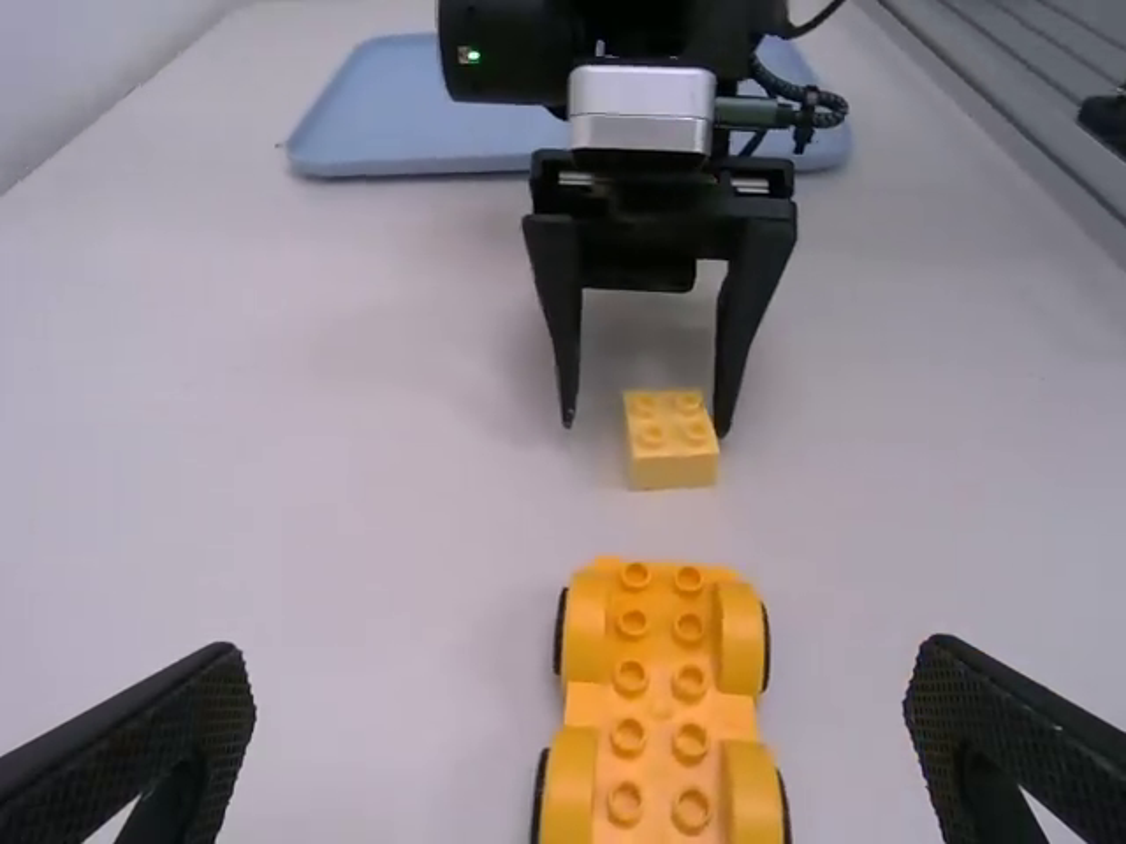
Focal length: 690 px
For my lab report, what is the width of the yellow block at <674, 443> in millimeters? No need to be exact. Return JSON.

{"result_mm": 33}

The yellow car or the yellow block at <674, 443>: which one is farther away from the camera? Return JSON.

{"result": "yellow block"}

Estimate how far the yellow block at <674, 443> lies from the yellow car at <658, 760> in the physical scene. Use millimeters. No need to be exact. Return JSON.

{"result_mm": 115}

